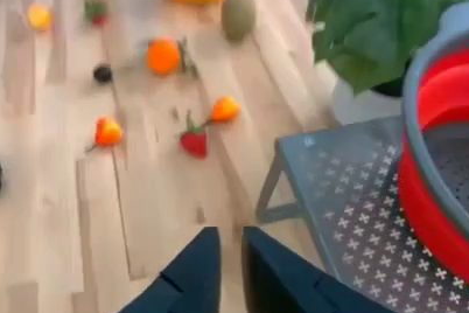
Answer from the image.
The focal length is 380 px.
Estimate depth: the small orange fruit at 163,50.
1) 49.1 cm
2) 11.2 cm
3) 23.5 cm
1) 49.1 cm
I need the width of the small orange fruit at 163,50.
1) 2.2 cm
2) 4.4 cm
2) 4.4 cm
